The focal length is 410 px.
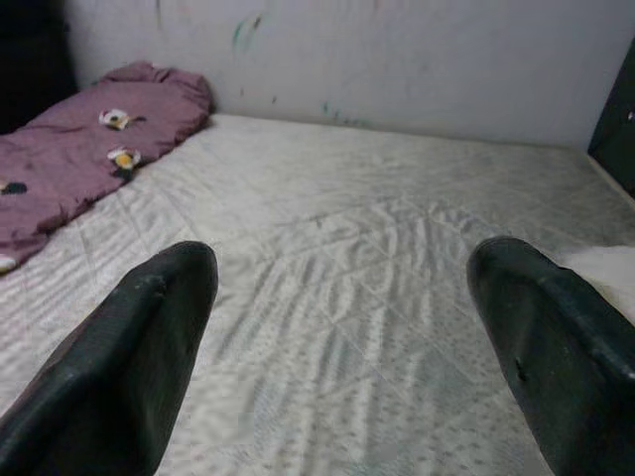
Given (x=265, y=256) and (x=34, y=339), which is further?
(x=265, y=256)

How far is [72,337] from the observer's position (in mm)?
63

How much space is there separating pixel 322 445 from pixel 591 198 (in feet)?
2.938

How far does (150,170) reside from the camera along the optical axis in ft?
3.379

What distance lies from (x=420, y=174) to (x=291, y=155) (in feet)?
1.171

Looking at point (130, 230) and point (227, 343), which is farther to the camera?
point (130, 230)

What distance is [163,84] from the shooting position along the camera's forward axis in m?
1.344

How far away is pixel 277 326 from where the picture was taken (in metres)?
0.595

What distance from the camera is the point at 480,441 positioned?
45.9 centimetres

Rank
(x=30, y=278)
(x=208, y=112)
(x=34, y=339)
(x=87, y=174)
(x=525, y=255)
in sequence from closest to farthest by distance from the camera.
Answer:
(x=525, y=255) < (x=34, y=339) < (x=30, y=278) < (x=87, y=174) < (x=208, y=112)

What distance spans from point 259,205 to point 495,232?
50.3 centimetres

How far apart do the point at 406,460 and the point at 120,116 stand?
122.9cm

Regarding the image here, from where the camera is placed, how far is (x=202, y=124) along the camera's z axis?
1.299m

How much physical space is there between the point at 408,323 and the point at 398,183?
18.78 inches

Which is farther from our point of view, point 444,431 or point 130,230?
point 130,230

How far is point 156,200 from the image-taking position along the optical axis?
902 mm

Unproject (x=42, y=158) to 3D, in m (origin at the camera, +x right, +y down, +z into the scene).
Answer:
(-0.694, -0.197, 1.012)

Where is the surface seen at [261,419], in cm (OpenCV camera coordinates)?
(-6.8, 21.4, 47.1)

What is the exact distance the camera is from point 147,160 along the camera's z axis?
1060mm

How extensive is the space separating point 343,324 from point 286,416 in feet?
0.551

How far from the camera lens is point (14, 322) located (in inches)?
23.23

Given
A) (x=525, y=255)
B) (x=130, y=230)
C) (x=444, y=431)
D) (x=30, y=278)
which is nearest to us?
(x=525, y=255)

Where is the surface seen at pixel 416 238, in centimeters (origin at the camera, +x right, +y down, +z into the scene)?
(19.2, 0.3, 80.7)
